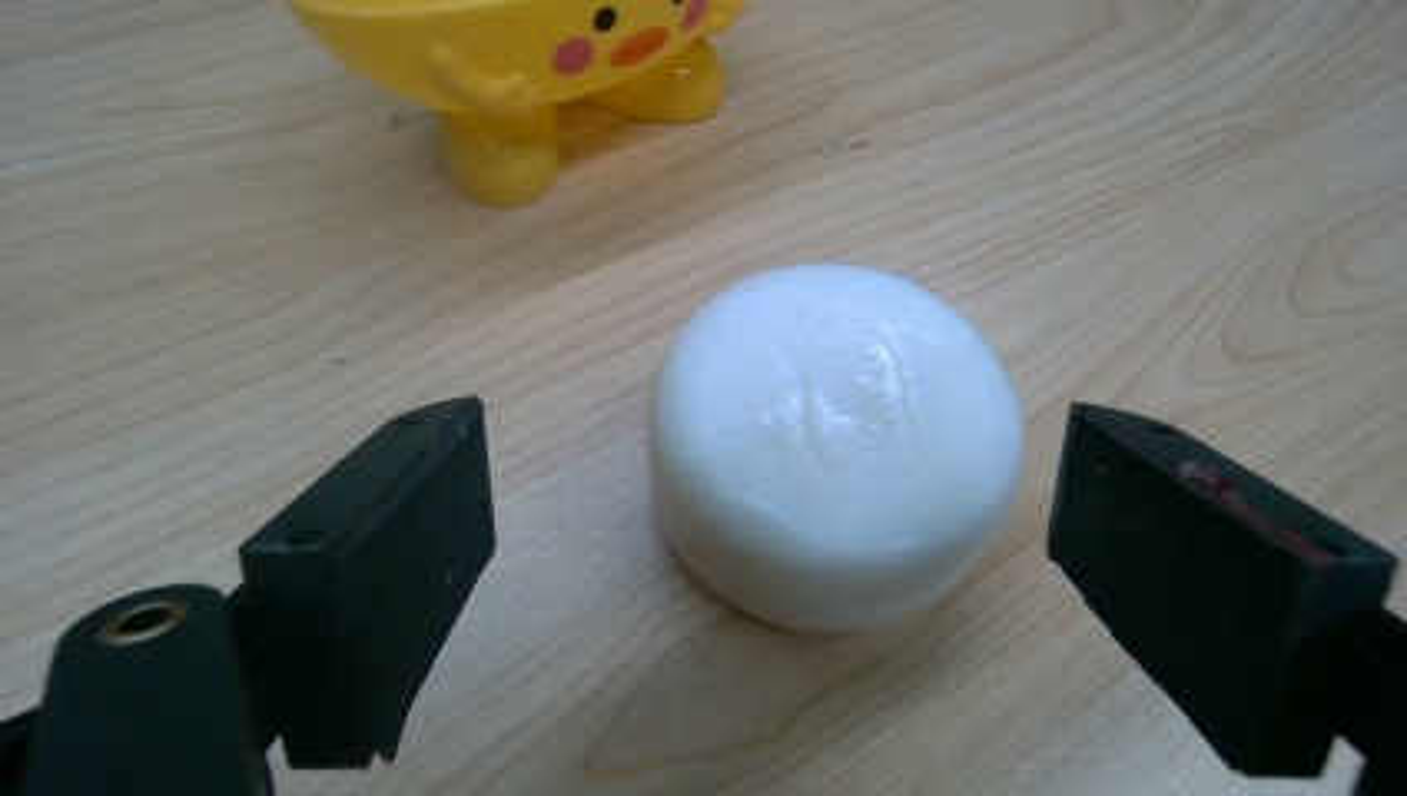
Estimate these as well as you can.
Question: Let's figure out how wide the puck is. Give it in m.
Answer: 0.063 meters

